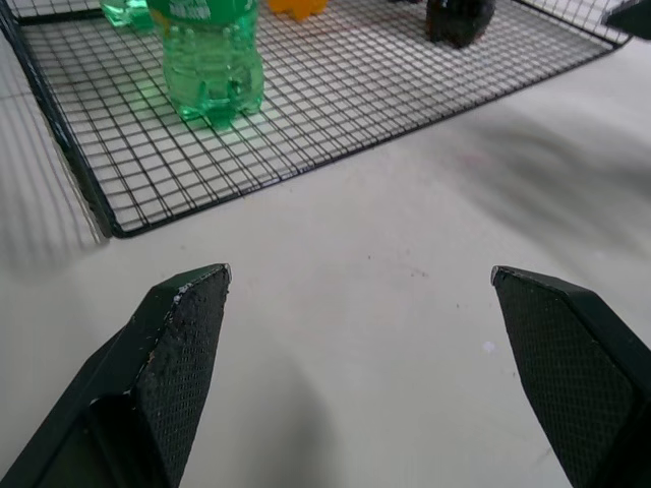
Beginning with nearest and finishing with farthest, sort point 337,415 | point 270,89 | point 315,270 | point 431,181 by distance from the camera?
point 337,415
point 315,270
point 431,181
point 270,89

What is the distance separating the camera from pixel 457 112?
0.30 metres

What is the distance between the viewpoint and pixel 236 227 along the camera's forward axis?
21.1 centimetres

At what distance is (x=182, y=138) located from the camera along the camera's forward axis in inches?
10.15

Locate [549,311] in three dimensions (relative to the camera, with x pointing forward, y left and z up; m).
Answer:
(0.078, -0.044, -0.013)

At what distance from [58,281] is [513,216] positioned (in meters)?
0.24

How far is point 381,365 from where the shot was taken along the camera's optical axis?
0.550ft

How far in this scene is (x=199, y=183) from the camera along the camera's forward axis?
232 millimetres

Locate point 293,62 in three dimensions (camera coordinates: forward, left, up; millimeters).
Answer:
(325, 26, 150)

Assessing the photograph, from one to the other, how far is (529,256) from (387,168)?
3.81 inches

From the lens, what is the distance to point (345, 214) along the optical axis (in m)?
0.22

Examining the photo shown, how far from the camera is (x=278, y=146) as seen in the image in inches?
10.16

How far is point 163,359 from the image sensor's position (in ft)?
0.21

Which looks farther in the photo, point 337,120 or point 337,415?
point 337,120

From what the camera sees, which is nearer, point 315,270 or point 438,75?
point 315,270

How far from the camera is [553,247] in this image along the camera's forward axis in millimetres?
218

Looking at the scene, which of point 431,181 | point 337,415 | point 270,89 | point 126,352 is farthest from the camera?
point 270,89

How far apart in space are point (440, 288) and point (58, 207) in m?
0.20

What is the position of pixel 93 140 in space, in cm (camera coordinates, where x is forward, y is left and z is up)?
(25.2, 14.8, 6.7)

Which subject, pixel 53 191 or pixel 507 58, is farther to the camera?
pixel 507 58

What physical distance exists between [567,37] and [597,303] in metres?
0.44

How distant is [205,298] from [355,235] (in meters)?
0.13

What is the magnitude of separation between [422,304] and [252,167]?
0.13 meters
